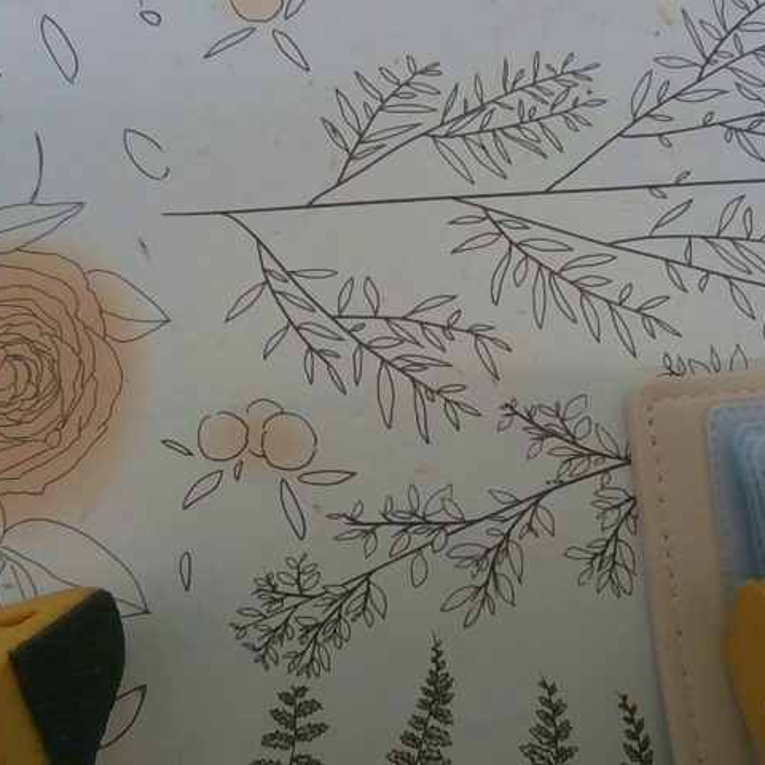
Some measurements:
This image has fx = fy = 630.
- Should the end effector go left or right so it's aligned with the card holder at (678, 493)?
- Right.
